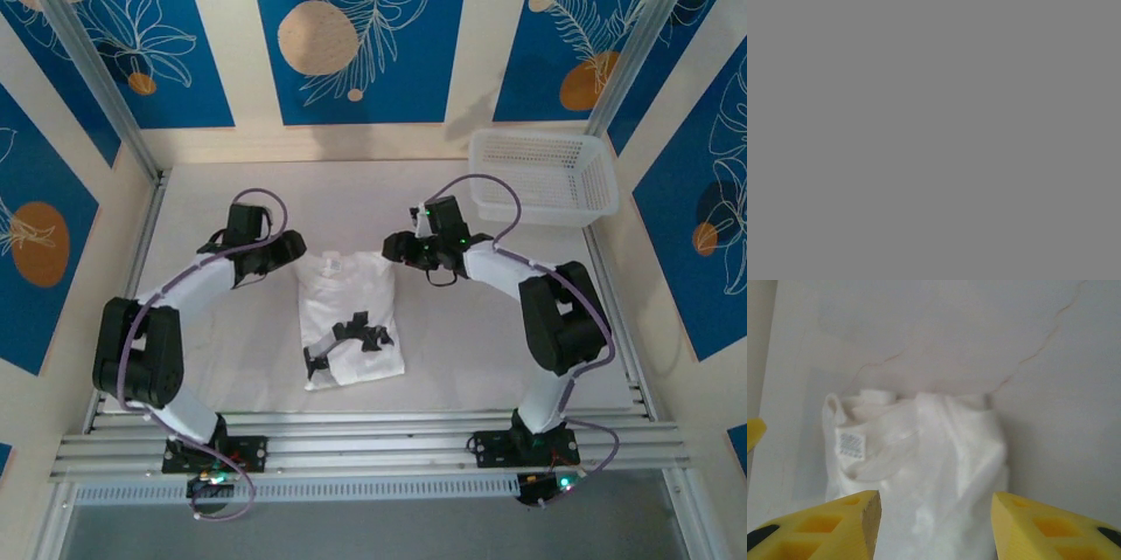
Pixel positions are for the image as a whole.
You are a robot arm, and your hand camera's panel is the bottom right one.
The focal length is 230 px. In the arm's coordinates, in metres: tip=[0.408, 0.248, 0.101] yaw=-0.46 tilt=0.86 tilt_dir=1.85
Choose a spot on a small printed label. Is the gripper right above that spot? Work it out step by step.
Small printed label: at (851, 445)
Spot straight below the gripper: (1003, 482)
Offset right in the image ≈ -0.131 m
Offset up in the image ≈ 0.024 m
Image right, in the arm's axes = (cos(yaw), sin(yaw)) = (cos(-0.46), sin(-0.46)) = (0.896, -0.444)
Image up, in the arm's axes = (-sin(yaw), cos(yaw)) = (0.444, 0.896)
Move = offset right * image right + offset up * image up = -0.131 * (0.896, -0.444) + 0.024 * (0.444, 0.896) = (-0.107, 0.080) m
New position = tip + move = (0.408, 0.248) + (-0.107, 0.080) = (0.301, 0.328) m
Length of the move = sqrt((-0.107)^2 + 0.080^2) = 0.134 m
Lined up (within 0.02 m)? 0.134 >= 0.02, so no
